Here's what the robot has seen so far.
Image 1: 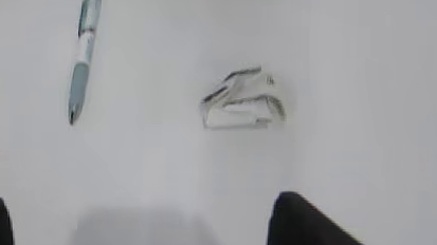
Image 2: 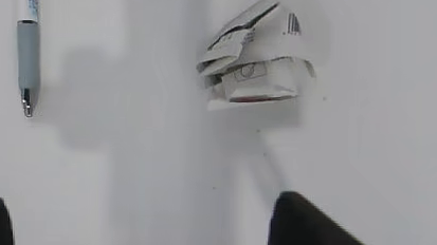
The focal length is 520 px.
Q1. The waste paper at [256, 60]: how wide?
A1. 2.2 inches

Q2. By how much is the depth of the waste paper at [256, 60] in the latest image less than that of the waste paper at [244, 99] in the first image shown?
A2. 4.4 inches

